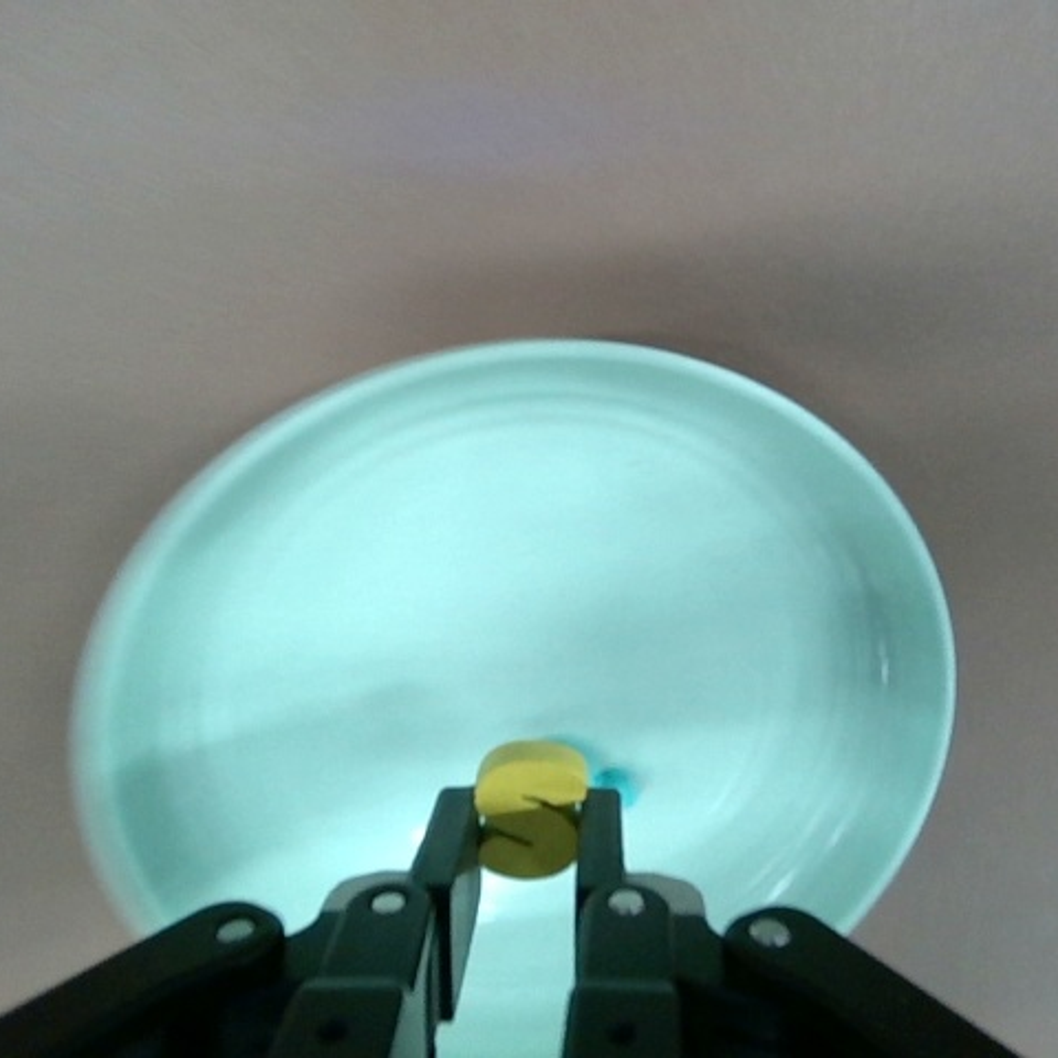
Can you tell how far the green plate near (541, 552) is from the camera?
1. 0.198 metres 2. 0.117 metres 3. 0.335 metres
1
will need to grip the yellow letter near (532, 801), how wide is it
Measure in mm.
19 millimetres
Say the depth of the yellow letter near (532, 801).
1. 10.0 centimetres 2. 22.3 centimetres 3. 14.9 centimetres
3
